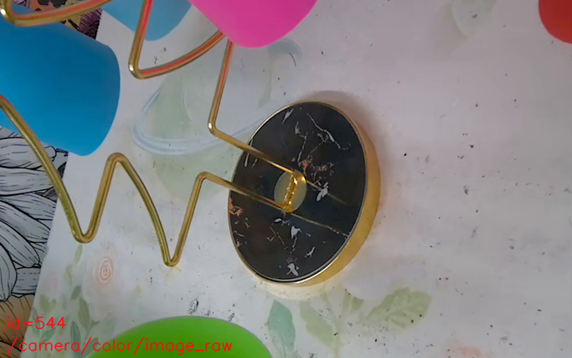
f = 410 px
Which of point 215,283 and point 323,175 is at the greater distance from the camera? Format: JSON {"value": "point 215,283"}
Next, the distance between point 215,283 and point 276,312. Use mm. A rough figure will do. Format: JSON {"value_mm": 90}
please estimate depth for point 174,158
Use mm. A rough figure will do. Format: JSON {"value_mm": 530}
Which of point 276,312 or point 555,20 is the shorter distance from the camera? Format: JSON {"value": "point 555,20"}
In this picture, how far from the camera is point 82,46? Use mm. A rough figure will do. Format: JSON {"value_mm": 333}
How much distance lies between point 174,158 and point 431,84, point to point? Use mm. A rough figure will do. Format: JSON {"value_mm": 320}
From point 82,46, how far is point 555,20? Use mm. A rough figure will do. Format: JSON {"value_mm": 330}
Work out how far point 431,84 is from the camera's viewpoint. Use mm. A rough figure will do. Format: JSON {"value_mm": 337}
